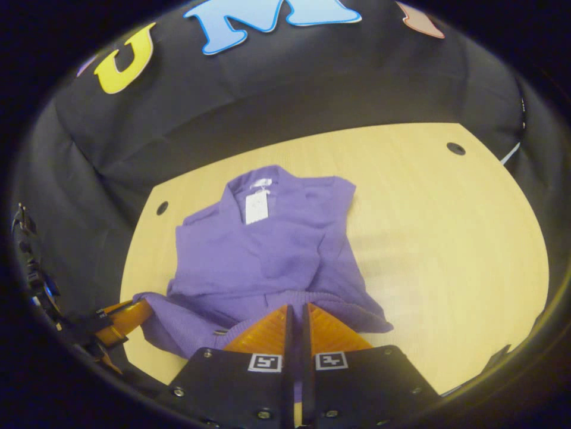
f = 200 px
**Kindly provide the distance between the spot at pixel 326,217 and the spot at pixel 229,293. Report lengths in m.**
0.202 metres

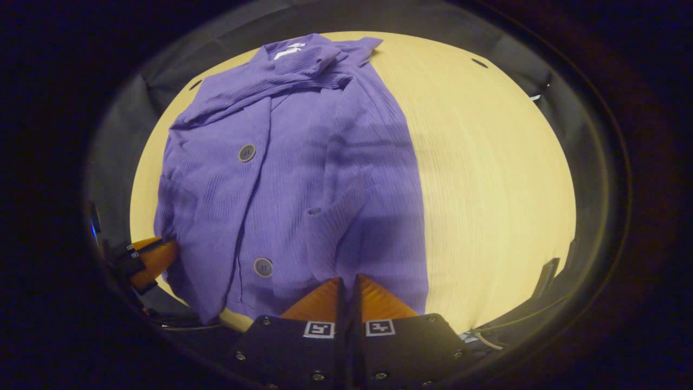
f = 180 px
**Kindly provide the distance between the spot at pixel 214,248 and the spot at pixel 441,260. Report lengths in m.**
0.228 metres

